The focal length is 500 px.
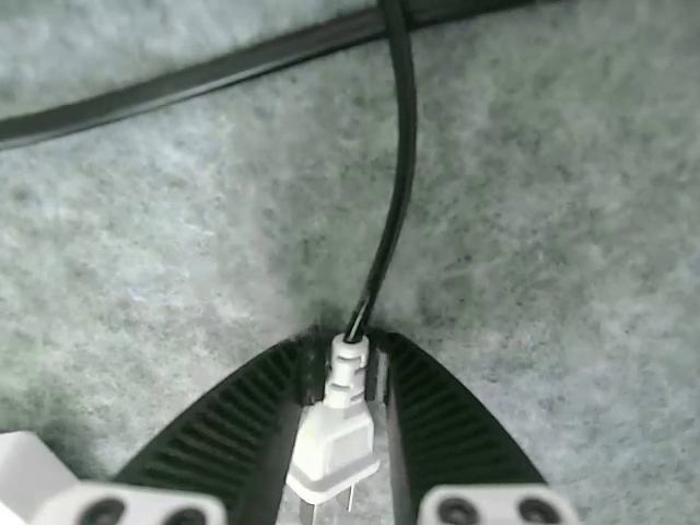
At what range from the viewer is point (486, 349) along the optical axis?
5.53 inches

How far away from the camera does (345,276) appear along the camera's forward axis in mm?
135

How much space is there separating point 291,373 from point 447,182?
0.193 feet

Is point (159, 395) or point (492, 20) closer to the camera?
point (492, 20)

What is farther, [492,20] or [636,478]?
[636,478]

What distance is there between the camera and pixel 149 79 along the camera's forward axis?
11.5 cm

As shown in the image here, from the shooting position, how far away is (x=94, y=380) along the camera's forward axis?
154mm

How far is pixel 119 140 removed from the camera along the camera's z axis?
4.82 inches

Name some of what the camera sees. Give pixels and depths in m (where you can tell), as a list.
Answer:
- white two-prong plug (334,428): 0.129 m
- white outlet socket (22,471)

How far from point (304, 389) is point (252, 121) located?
0.07 metres

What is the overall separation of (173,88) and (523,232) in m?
0.09

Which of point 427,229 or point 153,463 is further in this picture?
point 427,229

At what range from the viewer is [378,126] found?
117 millimetres

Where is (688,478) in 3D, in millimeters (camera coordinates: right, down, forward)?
(108, 70, 155)

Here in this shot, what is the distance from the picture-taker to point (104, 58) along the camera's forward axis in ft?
0.37

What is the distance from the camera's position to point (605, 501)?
0.16 m

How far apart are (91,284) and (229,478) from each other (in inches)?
3.23

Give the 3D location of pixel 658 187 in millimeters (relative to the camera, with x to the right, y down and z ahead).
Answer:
(75, -17, 118)
